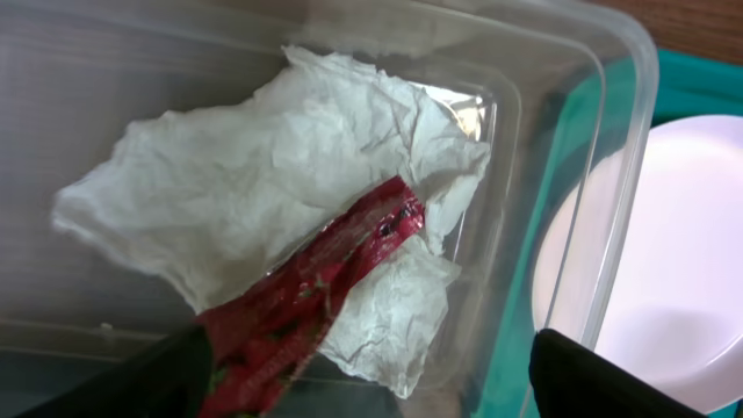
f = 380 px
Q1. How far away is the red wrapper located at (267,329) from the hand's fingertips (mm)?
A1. 91 mm

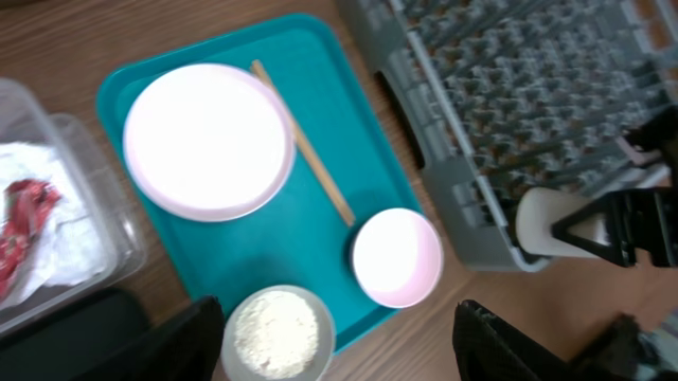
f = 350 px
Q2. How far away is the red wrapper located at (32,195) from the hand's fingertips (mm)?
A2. 382 mm

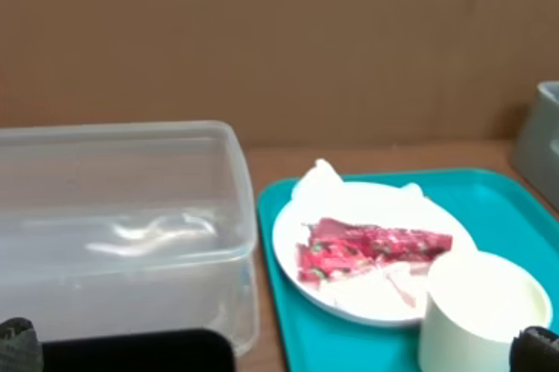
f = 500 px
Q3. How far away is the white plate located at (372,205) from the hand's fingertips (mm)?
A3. 421 mm

